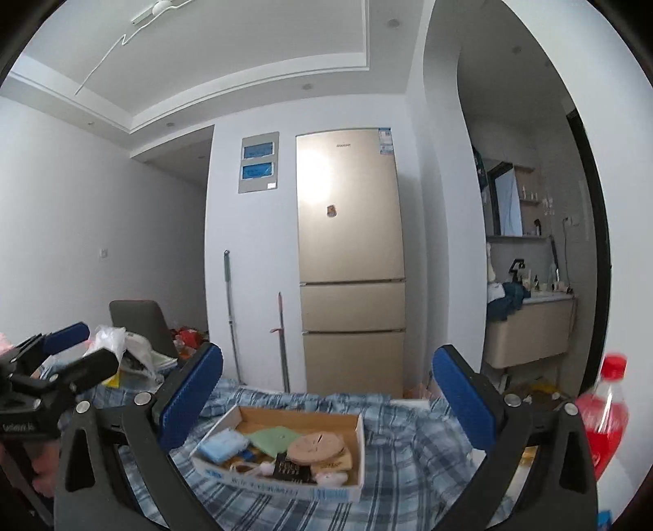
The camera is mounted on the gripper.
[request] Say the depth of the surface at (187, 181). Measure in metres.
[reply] 3.19
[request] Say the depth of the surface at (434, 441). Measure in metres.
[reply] 0.28
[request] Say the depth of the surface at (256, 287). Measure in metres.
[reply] 1.82
